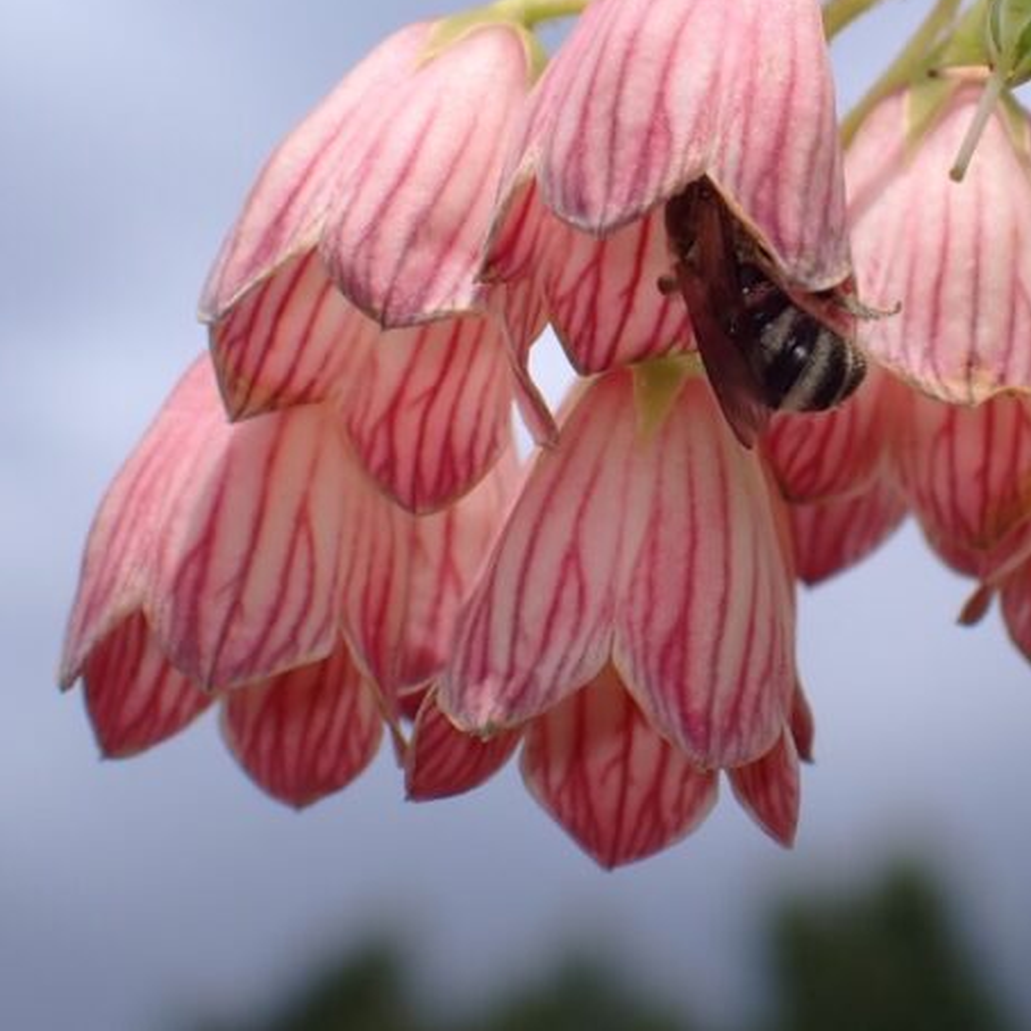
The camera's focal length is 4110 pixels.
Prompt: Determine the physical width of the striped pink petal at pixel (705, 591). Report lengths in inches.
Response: 0.2

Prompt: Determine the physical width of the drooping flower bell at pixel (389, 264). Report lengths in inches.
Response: 0.4

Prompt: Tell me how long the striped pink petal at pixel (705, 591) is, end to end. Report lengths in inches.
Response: 0.5

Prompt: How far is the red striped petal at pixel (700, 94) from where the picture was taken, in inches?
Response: 4.7

